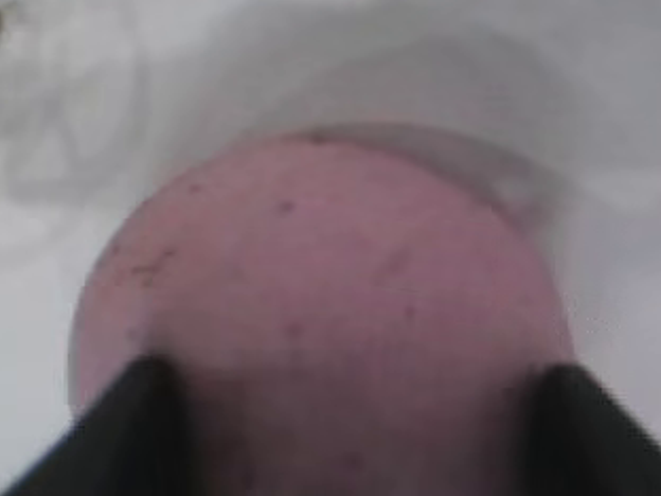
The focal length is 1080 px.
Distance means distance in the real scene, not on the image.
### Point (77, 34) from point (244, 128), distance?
About 3.0 centimetres.

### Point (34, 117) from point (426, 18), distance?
About 6.9 centimetres.

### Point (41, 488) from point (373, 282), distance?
About 4.1 centimetres.

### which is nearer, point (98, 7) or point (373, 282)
Point (373, 282).

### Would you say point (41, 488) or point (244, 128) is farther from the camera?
Point (244, 128).

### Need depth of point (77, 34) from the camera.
About 16.9 centimetres.

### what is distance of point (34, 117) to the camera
About 17.9 centimetres.

